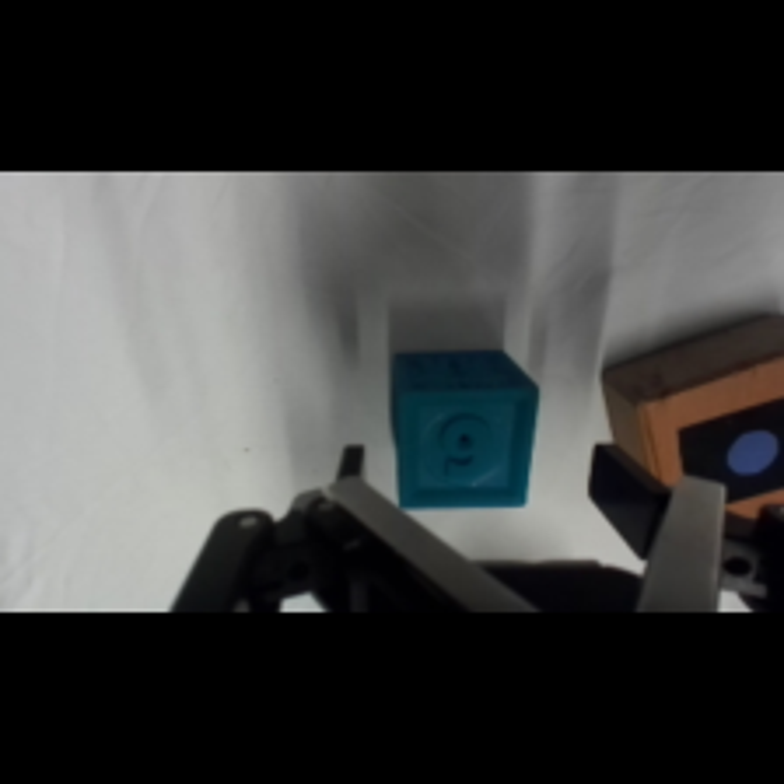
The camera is 20 cm above the tabletop.
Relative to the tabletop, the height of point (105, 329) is 0 cm.
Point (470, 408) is 5 cm above the tabletop.
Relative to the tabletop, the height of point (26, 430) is 0 cm.
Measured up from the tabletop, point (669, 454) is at 4 cm.
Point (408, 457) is 5 cm above the tabletop.
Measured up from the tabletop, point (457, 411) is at 5 cm.
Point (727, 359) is 3 cm above the tabletop.
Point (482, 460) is 5 cm above the tabletop.
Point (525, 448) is 5 cm above the tabletop.
